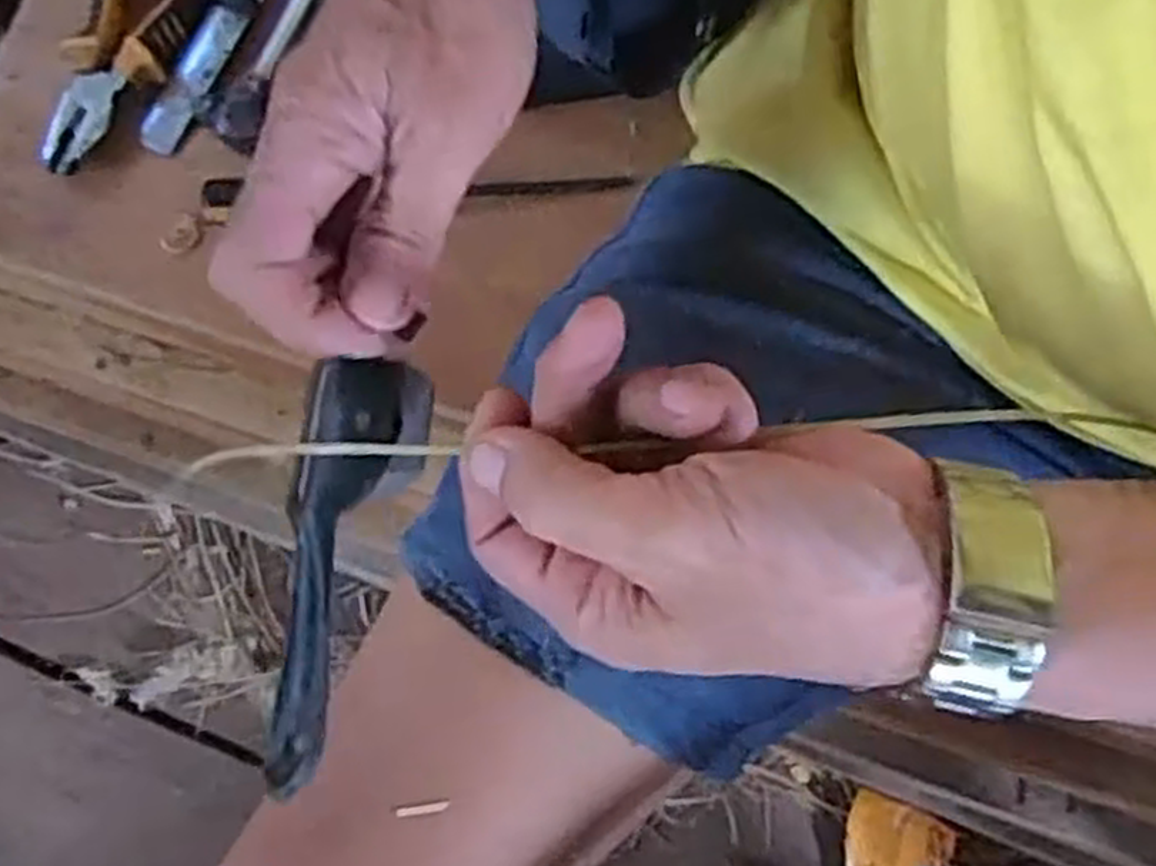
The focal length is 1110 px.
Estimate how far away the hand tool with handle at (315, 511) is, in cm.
31.4
